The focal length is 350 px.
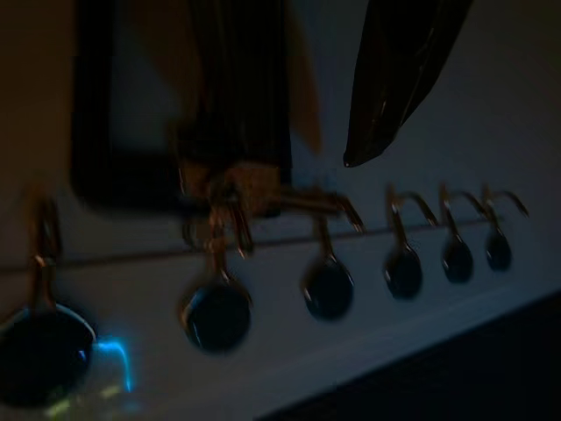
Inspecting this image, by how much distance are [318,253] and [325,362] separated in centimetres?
3.7

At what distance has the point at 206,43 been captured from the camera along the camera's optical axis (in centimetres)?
6.5

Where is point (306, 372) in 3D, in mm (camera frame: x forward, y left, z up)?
(114, -8, -51)

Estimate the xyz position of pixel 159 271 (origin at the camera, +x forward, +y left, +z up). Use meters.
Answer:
(0.093, 0.033, -0.015)

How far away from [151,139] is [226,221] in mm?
29

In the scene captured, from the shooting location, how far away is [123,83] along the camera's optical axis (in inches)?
3.45

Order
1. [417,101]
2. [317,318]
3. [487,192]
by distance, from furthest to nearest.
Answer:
[487,192] → [317,318] → [417,101]

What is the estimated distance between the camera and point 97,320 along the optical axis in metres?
0.09

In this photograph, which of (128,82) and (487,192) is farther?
(487,192)

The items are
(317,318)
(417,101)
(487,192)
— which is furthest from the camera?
(487,192)

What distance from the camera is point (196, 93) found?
96 millimetres

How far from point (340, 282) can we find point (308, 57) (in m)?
0.08

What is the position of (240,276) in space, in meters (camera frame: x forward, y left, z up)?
(0.104, 0.012, -0.018)

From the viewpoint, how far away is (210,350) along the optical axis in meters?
0.10

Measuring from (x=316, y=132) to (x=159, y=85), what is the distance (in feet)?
0.16

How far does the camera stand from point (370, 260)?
0.13 metres

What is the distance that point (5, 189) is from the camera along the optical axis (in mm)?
76

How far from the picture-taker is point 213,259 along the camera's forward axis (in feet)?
0.33

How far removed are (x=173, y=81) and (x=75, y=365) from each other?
0.08 meters

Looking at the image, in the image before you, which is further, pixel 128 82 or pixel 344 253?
pixel 344 253

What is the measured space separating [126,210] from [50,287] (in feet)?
0.08

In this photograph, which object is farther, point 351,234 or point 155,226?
point 351,234

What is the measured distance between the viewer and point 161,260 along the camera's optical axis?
0.09 metres
